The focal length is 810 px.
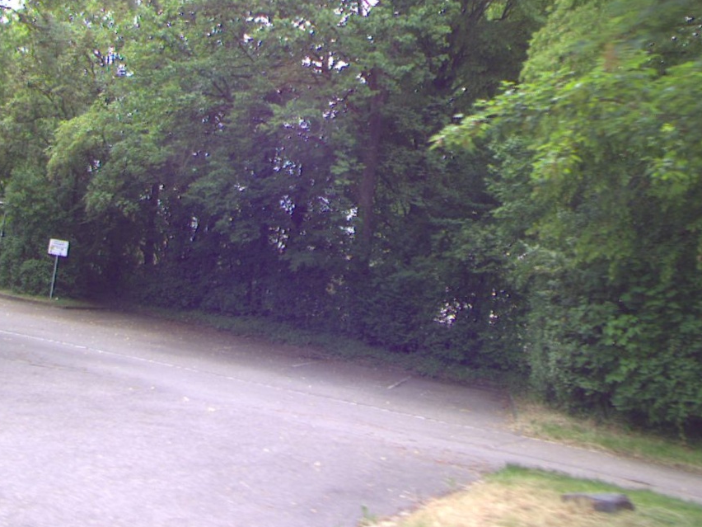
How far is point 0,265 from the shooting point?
29.9 meters

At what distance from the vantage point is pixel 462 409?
48.3 ft

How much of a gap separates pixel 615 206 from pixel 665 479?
4.37 meters

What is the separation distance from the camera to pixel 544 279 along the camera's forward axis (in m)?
16.1

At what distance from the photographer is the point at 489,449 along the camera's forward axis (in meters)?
10.2

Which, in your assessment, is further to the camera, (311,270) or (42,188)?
(42,188)

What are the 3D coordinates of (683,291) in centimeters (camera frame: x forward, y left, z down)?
(1274, -497, 41)

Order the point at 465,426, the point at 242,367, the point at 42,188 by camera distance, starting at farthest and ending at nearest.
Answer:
the point at 42,188 → the point at 242,367 → the point at 465,426

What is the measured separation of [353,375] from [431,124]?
8.70m

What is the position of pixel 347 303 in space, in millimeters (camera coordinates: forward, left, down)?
(23659, 143, 1118)

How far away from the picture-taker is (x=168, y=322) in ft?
91.0

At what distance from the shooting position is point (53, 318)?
2263cm

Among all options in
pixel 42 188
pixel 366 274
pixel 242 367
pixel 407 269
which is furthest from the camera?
pixel 42 188

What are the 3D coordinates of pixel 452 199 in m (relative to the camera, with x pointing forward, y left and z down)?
(22.77, -2.75, -1.67)

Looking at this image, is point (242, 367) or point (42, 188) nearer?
point (242, 367)

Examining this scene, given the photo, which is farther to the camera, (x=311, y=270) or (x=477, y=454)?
(x=311, y=270)

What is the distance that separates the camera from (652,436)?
12.9m

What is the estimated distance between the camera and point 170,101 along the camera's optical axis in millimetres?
21393

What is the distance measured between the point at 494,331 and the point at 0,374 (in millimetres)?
13824

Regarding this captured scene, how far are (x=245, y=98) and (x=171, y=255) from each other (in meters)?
11.4

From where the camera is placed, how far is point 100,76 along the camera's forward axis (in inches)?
1161

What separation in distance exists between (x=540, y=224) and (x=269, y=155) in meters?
13.4

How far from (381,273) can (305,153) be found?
4.24 meters
